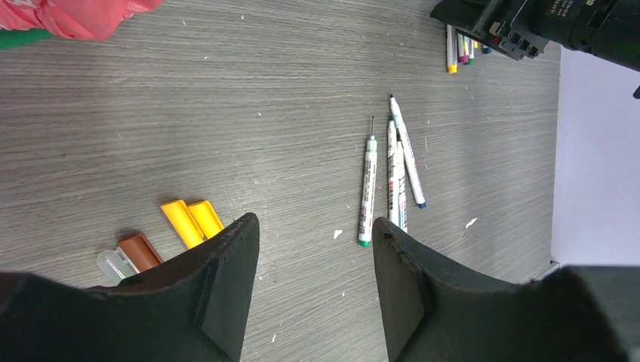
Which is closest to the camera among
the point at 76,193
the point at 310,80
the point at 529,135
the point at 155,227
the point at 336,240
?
the point at 76,193

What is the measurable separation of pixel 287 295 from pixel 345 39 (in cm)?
23.1

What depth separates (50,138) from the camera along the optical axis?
0.592ft

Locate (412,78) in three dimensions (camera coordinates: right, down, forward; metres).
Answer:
(0.099, -0.112, 0.346)

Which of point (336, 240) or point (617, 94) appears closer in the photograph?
point (336, 240)

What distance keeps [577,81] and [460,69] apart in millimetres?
330

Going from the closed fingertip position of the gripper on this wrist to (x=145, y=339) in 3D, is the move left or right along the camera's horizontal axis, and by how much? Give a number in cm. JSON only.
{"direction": "left", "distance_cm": 2.9}

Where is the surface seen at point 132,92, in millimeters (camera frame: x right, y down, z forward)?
(-116, -56, 201)

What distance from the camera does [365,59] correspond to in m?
0.307

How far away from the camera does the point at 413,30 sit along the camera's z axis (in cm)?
34.2

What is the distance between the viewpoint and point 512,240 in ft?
1.692

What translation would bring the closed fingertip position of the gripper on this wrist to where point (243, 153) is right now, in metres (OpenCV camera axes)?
(-0.055, -0.040, 0.097)

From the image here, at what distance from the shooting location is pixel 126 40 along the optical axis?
196mm

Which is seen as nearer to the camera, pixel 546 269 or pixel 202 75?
pixel 202 75

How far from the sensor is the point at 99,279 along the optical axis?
20.0 cm

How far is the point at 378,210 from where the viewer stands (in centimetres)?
33.5

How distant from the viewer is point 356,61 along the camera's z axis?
11.86 inches

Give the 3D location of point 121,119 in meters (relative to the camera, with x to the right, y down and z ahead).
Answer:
(-0.122, -0.039, 0.199)

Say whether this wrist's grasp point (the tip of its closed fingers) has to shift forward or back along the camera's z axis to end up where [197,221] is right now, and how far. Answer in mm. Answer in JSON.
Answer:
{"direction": "forward", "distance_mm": 76}

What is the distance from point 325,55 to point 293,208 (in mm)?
135

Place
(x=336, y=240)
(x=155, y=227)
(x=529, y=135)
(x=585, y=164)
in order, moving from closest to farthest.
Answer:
1. (x=155, y=227)
2. (x=336, y=240)
3. (x=529, y=135)
4. (x=585, y=164)

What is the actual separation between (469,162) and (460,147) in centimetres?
3.0

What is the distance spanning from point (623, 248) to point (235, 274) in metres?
0.716

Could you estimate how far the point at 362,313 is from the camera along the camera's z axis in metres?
0.337

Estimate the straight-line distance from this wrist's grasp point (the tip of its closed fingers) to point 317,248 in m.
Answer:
0.151

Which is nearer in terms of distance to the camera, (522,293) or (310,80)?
(522,293)

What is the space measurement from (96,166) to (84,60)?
0.061m
